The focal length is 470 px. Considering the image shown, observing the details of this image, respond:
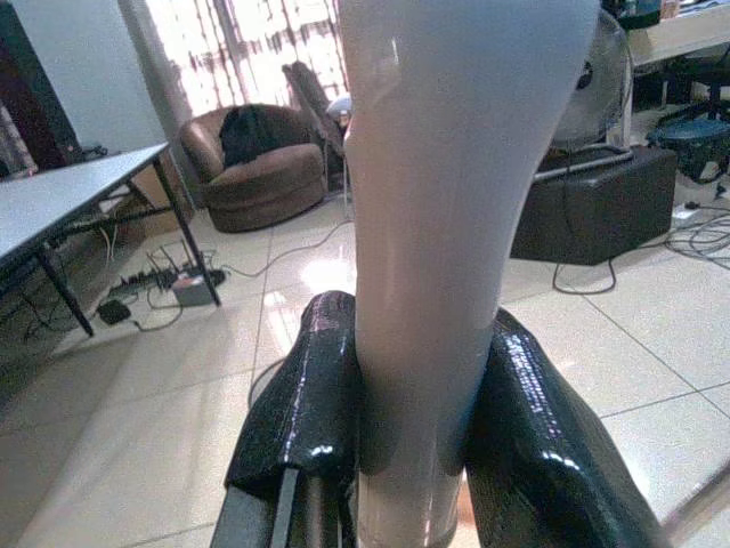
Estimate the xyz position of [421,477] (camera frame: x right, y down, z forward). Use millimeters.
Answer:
(8, 34, 78)

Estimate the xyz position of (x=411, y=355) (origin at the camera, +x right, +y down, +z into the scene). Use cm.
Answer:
(0.5, 1.1, 6.3)

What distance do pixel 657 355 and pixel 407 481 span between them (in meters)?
1.235

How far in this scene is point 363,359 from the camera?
2.73 inches

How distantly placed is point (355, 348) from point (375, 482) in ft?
0.085

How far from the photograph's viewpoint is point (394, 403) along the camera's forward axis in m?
0.068

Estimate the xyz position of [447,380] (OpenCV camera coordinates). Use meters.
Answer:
(0.011, 0.015, 0.065)

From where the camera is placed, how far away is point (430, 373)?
64mm

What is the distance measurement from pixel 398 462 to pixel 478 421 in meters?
0.015

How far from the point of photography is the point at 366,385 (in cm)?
7.0

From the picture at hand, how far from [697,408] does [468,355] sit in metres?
1.142

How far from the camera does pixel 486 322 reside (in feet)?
0.207

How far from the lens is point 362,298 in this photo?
0.064 metres

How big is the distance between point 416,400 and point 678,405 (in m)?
1.136

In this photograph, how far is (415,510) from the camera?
0.084 m

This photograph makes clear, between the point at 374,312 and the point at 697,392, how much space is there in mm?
1186

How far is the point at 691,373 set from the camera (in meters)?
1.038

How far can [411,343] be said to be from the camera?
62mm
